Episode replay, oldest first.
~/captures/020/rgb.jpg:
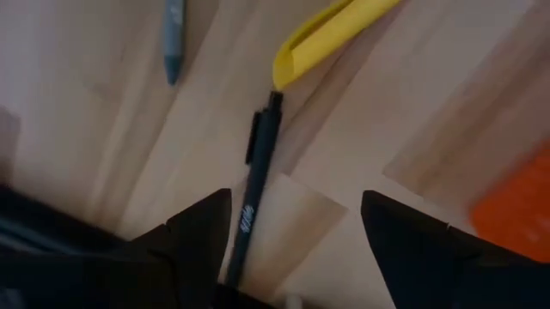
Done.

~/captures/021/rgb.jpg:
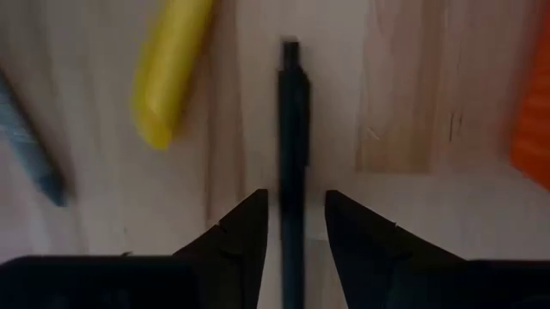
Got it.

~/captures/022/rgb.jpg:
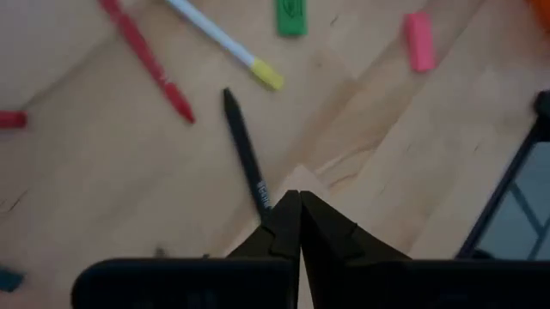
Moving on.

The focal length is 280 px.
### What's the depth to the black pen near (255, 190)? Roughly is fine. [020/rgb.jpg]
Close to 15 centimetres.

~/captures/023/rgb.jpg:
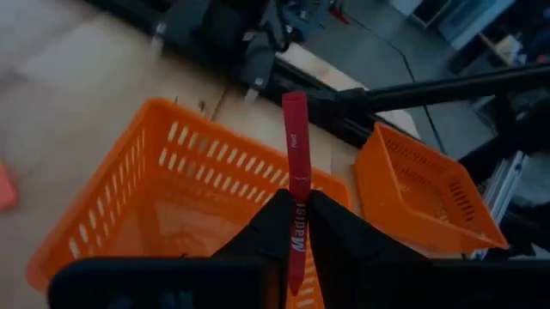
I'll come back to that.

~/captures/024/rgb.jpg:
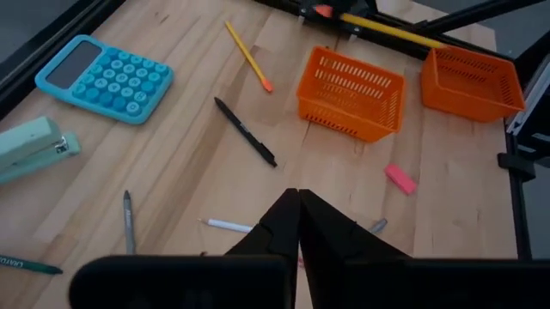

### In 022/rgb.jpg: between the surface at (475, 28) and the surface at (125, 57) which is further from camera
The surface at (475, 28) is further away.

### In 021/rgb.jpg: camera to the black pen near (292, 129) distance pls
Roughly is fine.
Around 10 centimetres.

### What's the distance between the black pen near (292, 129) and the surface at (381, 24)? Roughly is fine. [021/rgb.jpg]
5 centimetres or so.

